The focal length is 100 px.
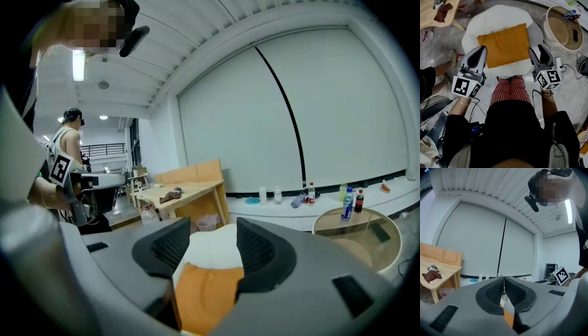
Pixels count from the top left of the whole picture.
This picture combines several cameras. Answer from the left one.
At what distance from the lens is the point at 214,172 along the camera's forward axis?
126.8 centimetres

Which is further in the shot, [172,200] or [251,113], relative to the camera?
[251,113]

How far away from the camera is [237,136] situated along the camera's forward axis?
3.996ft

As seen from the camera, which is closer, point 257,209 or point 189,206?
point 257,209

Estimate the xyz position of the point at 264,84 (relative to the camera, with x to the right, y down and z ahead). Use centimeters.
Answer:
(64.9, -102.8, 88.4)

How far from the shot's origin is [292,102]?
75.6cm

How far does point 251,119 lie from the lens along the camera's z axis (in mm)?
1079

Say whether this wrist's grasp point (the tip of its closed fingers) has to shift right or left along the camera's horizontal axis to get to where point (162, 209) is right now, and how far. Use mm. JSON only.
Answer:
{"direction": "left", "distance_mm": 299}

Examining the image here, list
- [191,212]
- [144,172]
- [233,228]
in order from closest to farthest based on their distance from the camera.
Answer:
[233,228]
[191,212]
[144,172]

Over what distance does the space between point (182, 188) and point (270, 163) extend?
3.485 ft

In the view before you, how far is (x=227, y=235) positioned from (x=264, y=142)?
3.302 feet

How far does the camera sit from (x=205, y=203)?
141.4 centimetres

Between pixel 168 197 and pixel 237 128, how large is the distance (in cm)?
111.5

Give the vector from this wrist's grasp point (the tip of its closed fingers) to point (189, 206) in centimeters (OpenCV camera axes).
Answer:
(-37.1, 59.4, 154.0)

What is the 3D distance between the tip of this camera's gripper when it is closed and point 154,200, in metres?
0.820

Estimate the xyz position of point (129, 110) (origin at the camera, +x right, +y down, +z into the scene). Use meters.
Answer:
(-2.163, -1.568, 1.954)

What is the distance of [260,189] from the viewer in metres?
1.041

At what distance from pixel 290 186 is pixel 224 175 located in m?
0.856

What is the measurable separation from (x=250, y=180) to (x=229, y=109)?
984mm

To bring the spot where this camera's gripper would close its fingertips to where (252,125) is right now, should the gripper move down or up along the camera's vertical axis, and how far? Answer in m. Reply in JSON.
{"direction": "up", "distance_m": 0.580}

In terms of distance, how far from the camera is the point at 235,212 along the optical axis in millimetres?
1165

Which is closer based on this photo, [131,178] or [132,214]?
[132,214]

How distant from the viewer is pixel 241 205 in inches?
45.50

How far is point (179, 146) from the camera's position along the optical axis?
5.894 ft

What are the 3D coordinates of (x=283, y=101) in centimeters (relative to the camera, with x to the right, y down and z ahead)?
(80.0, -74.9, 81.2)

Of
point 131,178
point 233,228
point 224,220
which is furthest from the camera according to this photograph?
point 131,178

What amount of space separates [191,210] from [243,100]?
6.029 ft
